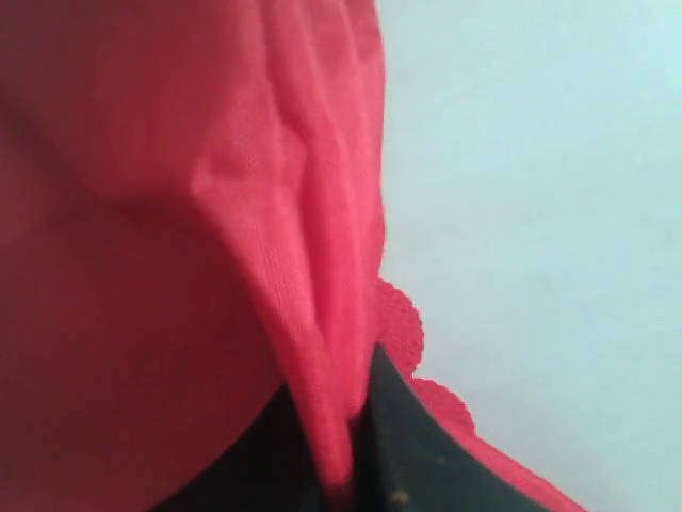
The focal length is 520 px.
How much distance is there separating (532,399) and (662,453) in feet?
0.16

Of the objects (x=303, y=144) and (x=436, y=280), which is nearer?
(x=303, y=144)

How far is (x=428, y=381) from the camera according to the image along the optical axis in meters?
0.15

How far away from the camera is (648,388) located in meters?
0.15

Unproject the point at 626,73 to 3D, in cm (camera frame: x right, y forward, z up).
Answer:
(6.7, 12.4, 3.8)

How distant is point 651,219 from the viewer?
136 mm

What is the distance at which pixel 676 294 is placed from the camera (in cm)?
14.3

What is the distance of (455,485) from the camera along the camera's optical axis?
62 millimetres

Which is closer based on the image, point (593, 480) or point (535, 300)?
point (535, 300)

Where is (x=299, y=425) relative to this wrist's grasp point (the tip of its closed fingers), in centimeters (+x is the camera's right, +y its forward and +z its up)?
(-0.8, -3.9, 0.4)

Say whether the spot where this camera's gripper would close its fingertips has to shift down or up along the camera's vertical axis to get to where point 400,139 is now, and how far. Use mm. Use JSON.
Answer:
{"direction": "up", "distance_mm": 57}

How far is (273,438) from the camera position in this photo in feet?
0.25

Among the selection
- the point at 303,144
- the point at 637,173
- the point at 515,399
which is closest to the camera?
the point at 303,144

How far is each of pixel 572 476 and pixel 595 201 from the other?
0.287ft

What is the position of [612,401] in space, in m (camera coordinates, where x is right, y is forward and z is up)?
(0.079, 0.154, -0.048)

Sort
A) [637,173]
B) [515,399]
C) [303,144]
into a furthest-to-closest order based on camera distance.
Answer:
1. [515,399]
2. [637,173]
3. [303,144]

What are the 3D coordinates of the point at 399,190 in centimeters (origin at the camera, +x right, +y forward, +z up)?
(1.5, 13.0, 1.1)

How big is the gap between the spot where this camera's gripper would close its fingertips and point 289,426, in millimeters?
41

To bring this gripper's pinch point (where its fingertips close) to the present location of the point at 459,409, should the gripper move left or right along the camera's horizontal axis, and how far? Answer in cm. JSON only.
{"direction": "right", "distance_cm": 3.3}

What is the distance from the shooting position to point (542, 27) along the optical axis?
0.12 metres

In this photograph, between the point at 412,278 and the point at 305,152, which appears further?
the point at 412,278

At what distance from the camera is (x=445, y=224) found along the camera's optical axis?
134 mm

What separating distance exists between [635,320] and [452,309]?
0.167 feet

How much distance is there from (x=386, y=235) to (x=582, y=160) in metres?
0.05

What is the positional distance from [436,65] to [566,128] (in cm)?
3.5

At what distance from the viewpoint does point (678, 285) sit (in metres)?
0.14

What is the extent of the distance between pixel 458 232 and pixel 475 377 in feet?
0.14
